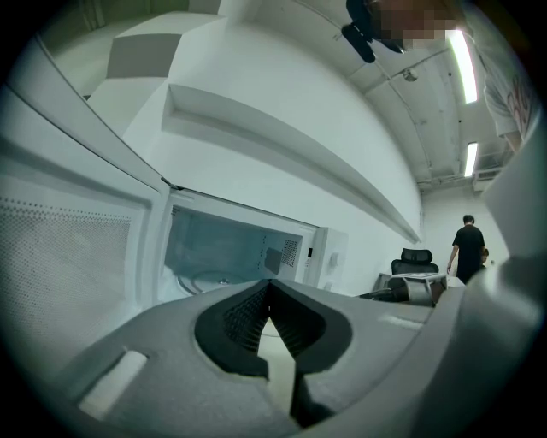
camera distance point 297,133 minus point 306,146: -8.6 cm
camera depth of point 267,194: 65.0 cm
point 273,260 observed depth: 40.5 cm
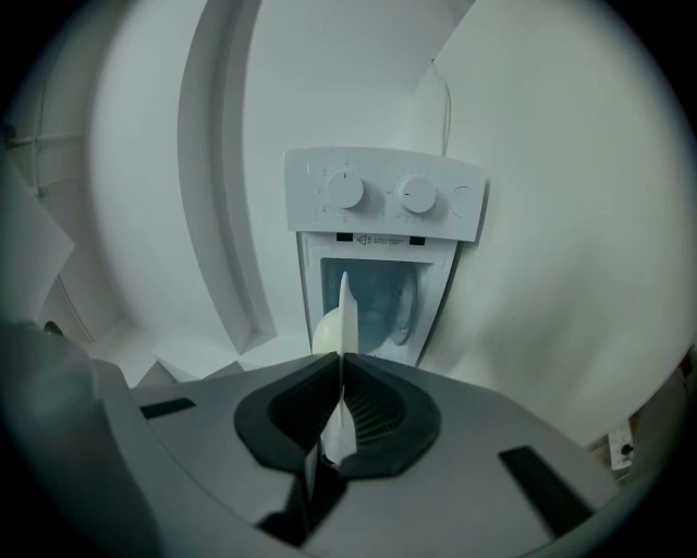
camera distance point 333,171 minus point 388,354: -26.5 cm
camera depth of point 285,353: 73.4 cm
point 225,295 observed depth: 62.7 cm
